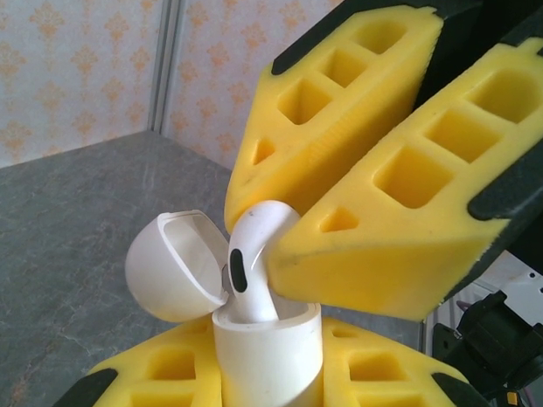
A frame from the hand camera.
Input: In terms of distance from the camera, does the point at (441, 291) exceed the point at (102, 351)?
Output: Nope
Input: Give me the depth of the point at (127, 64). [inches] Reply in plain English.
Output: From the look of it, the point at (127, 64) is 28.8 inches from the camera.
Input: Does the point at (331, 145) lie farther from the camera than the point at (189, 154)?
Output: Nope
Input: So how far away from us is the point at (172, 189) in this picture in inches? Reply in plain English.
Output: The point at (172, 189) sits 25.8 inches from the camera.
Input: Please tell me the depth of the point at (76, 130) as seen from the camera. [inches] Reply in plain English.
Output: The point at (76, 130) lies at roughly 27.1 inches from the camera.
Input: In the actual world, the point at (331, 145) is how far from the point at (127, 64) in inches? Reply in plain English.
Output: Between the point at (331, 145) and the point at (127, 64), the distance is 30.9 inches.
